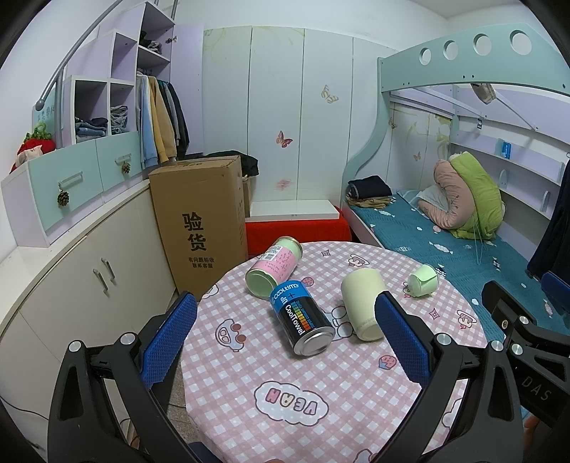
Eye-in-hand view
Range to the spot at (353,198)?
Roughly 5 feet from the viewpoint.
Tell me the distance between the camera and the spot at (400,161).
Roughly 6 feet from the viewpoint.
In terms of distance to the camera, which is greater: the spot at (407,170) or the spot at (221,75)?
The spot at (407,170) sits farther back.
Which is the closer of the two, the spot at (310,409) or the spot at (224,243)?
The spot at (310,409), it seems.
Let me know the depth of the spot at (399,70).
Somewhere near 3 feet.
In the actual world, the spot at (407,170) is how far from the spot at (399,70)?
Looks like 3 feet.
Please determine how far apart the spot at (310,409) and the spot at (221,75) are.
6 feet
